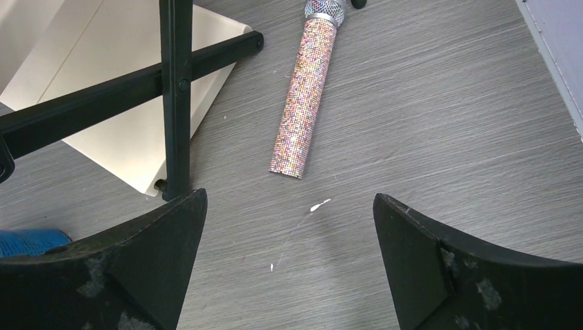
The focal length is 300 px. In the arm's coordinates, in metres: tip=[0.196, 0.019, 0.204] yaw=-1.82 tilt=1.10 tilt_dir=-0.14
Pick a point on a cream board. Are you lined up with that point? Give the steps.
Cream board: at (97, 44)
Spot straight below the gripper: (324, 215)
Error right in the picture ≈ -0.309 m
Error up in the picture ≈ 0.234 m
Picture right, in the arm's axes = (cos(yaw), sin(yaw)) = (cos(-1.82), sin(-1.82)) = (-0.247, -0.969)
Picture up, in the arm's axes = (-sin(yaw), cos(yaw)) = (0.969, -0.247)
Move = error right × picture right + error up × picture up = -0.309 × (-0.247, -0.969) + 0.234 × (0.969, -0.247) = (0.303, 0.242) m
New position = tip + move = (0.196, 0.019) + (0.303, 0.242) = (0.499, 0.261) m
Length of the move = √(0.303² + 0.242²) = 0.388 m
Lined up (within 0.02 m)? 0.388 ≥ 0.02, so no
